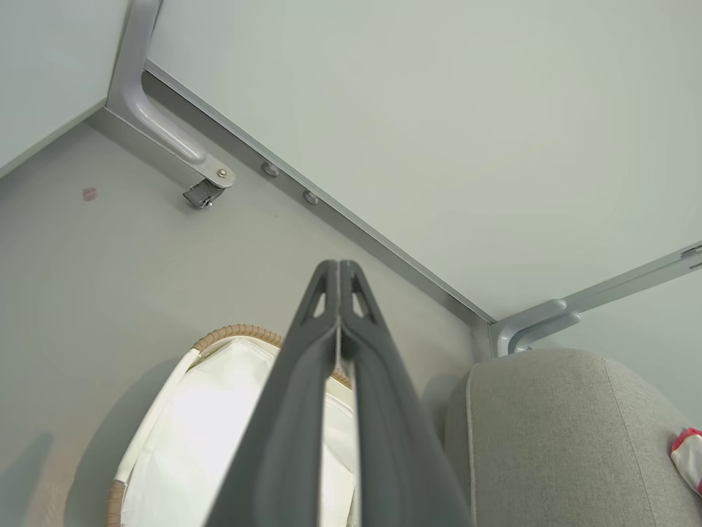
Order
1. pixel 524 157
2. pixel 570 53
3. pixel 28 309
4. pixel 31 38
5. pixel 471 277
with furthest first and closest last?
pixel 471 277 > pixel 524 157 > pixel 570 53 > pixel 28 309 > pixel 31 38

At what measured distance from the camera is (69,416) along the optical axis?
36.0 cm

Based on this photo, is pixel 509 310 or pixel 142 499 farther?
pixel 509 310

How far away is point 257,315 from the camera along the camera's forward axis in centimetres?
56.7

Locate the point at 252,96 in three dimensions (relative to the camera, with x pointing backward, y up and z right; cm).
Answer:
(-57.3, 27.8, -16.2)

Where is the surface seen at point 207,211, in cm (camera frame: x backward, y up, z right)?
(-59.4, 9.0, -24.5)

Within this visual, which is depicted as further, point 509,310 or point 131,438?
point 509,310

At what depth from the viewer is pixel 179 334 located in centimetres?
47.5

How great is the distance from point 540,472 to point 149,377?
1.699 feet

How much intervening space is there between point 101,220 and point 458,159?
0.560 metres

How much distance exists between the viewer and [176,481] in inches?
13.61

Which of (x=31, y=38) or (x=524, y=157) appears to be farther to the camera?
(x=524, y=157)

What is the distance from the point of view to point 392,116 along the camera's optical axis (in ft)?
1.857

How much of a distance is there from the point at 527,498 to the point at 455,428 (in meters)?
0.163

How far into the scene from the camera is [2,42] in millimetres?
244

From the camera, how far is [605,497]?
1.387 feet

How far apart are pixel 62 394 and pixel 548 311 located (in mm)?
894

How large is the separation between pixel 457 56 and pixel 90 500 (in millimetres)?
688

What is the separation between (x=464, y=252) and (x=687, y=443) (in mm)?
435

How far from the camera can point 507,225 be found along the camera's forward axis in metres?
0.692

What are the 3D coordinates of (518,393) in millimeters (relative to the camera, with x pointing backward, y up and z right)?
(-567, -200, 259)

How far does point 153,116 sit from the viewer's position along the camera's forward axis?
48.5 cm

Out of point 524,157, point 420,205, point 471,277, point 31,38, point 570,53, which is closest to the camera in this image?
point 31,38
